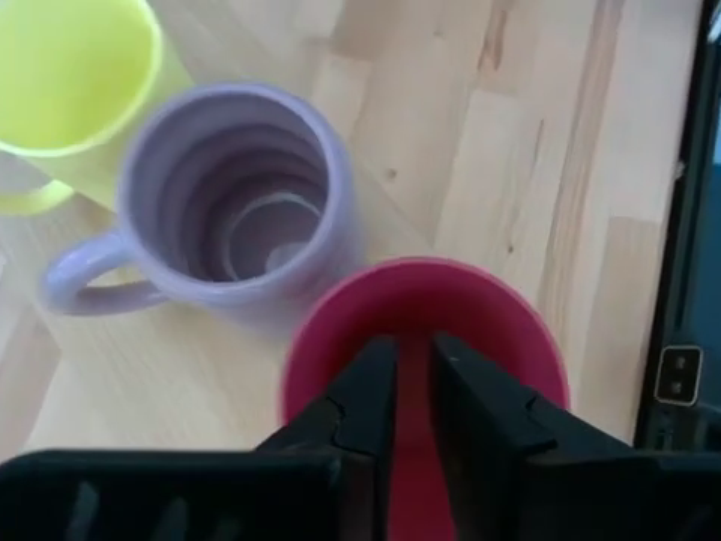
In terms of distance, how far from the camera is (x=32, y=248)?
0.278m

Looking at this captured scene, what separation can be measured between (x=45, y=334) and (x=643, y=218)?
52.9 cm

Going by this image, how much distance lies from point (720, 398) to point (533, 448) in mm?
356

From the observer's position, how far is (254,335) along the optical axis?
0.261m

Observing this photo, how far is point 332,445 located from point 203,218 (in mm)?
193

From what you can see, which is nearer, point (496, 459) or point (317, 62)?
point (496, 459)

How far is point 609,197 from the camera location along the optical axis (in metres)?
0.424

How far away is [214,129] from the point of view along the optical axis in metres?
0.195

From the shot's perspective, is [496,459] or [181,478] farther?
[496,459]

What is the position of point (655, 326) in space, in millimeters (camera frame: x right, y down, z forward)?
(242, 46, 398)

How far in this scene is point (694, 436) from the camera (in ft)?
1.119

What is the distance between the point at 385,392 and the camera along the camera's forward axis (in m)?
0.076

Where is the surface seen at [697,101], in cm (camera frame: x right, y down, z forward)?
(30.6, -15.3, 44.1)

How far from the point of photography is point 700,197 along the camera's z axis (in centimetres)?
41.9

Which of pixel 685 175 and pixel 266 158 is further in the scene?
pixel 685 175

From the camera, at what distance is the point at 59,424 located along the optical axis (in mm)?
402

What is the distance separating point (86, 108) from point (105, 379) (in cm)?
14.0

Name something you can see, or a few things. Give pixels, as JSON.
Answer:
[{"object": "dark red tumbler", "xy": [427, 307]}]
